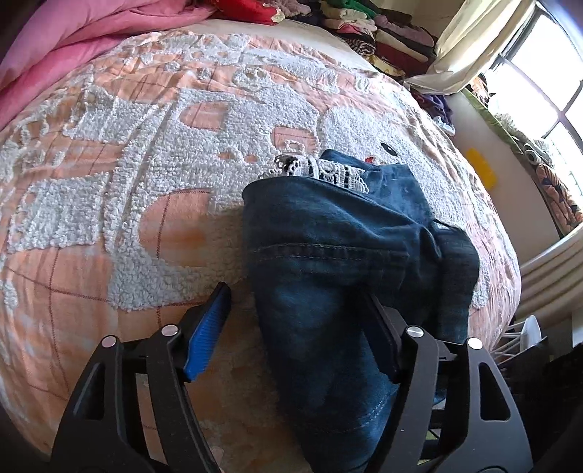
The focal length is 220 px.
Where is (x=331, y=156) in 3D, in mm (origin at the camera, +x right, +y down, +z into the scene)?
(34, -64, 181)

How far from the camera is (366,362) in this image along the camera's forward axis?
9.0 cm

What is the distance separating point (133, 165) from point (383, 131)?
0.337 metres

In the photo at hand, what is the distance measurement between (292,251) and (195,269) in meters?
0.059

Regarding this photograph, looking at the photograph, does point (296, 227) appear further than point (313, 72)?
No

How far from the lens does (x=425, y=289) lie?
0.355ft

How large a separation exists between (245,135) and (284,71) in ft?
0.622

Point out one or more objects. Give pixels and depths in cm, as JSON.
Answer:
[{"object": "jeans", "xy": [350, 247], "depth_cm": 10.2}, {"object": "bed", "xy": [109, 182], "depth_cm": 12.3}]

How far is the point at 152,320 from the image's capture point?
0.316 feet

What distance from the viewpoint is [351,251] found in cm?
10.2

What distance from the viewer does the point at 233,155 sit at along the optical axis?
0.171m

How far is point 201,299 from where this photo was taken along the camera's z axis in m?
0.112

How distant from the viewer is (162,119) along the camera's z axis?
0.166 m

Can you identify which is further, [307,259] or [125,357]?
[307,259]

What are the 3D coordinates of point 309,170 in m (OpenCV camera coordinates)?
(0.011, -0.036, 0.130)

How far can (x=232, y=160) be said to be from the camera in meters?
0.168

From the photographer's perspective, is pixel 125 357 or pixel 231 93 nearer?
pixel 125 357

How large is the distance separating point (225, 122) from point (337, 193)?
14.1cm
